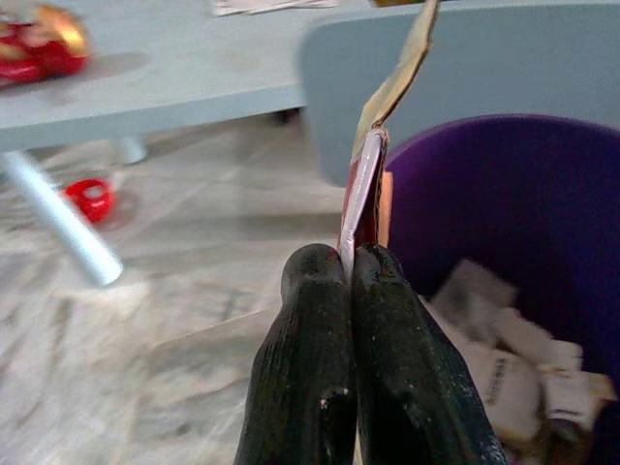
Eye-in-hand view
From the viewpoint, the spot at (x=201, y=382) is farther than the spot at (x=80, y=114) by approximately two hundred fifteen millimetres.
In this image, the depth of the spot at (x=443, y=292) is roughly four hundred forty-two millimetres.
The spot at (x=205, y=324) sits eight hundred eighty-six millimetres from the camera.
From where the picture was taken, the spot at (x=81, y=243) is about eight hundred forty millimetres away.
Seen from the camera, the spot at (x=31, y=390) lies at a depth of eight hundred twenty-four millimetres.
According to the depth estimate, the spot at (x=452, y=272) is four hundred forty-one millimetres from the camera.
